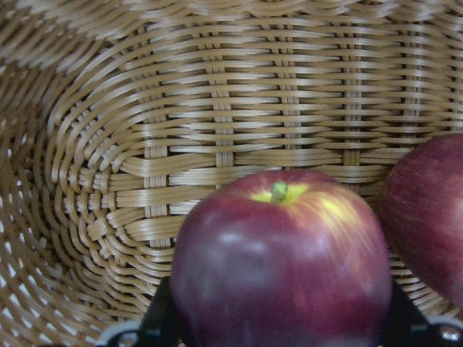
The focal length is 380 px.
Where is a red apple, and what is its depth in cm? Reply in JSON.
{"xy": [281, 264], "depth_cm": 11.6}
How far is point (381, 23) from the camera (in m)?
0.184
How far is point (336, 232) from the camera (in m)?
0.123
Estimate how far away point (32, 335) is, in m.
0.167
